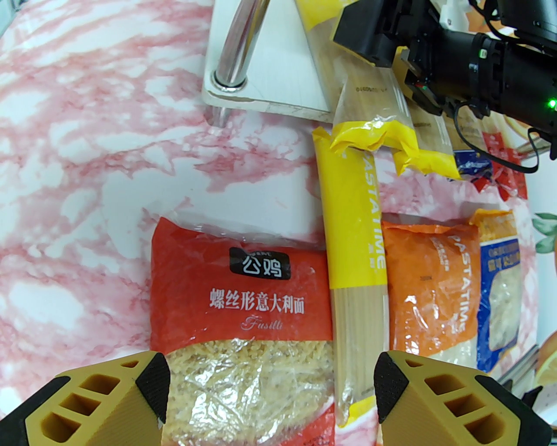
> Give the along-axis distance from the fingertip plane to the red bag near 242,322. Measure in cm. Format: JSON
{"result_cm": 8.3}
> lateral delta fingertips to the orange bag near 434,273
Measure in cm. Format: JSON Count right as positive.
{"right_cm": 18.0}
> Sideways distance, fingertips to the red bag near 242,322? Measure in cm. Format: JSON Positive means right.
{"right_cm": -1.1}
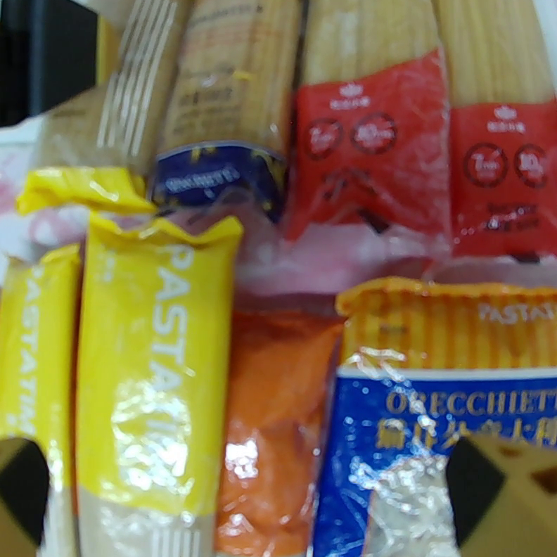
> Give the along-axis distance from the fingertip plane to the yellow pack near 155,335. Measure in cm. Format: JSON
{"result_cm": 12.0}
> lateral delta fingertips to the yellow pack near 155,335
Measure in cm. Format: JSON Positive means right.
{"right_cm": -4.7}
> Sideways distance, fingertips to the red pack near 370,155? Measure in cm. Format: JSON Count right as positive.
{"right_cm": 5.0}
